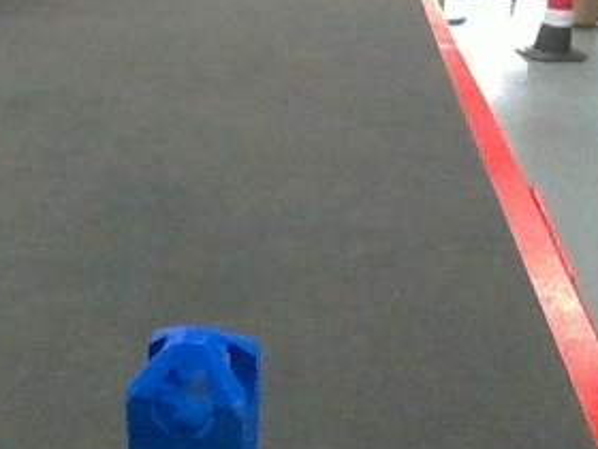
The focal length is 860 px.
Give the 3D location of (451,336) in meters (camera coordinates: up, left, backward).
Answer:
(-0.067, -0.091, -0.516)

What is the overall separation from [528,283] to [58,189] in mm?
372

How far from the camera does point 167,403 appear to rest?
31.1 centimetres

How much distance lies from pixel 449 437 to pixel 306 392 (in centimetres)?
7.9

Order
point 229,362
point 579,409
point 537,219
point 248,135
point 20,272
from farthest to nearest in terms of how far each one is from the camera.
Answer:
point 248,135, point 537,219, point 20,272, point 579,409, point 229,362

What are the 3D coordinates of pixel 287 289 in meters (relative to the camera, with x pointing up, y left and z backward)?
(-0.043, 0.008, -0.559)

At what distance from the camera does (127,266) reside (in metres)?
0.578

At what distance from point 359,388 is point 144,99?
0.518 m

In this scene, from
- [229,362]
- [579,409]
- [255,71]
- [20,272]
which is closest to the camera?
[229,362]

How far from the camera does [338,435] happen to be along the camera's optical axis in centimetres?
42.7

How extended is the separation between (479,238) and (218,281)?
0.665 ft

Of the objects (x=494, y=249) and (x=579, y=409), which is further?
(x=494, y=249)

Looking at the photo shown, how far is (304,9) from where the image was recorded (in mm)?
1261

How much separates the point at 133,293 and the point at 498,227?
0.287 m

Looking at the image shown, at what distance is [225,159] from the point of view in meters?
0.761

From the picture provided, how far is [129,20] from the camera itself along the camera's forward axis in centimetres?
115.7

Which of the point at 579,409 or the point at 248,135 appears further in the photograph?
the point at 248,135

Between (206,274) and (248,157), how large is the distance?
218mm

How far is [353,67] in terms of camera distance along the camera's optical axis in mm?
1020

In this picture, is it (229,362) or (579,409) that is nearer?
(229,362)

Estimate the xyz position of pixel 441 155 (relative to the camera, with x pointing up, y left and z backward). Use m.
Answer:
(0.064, -0.130, -0.794)

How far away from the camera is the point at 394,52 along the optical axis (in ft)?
3.545

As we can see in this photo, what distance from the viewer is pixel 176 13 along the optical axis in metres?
1.204
